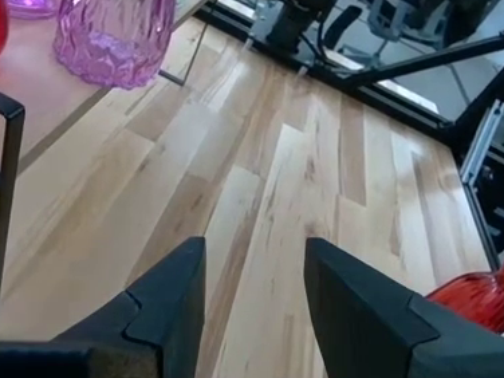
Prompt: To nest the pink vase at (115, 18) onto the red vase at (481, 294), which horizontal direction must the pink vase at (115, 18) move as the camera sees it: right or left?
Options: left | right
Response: right

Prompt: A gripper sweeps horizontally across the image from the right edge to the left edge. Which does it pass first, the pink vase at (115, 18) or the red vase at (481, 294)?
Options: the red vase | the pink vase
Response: the red vase

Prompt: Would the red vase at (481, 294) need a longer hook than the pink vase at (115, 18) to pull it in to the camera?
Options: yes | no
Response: yes

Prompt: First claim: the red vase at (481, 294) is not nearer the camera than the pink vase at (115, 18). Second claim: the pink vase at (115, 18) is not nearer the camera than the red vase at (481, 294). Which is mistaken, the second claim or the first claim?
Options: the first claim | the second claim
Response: the second claim

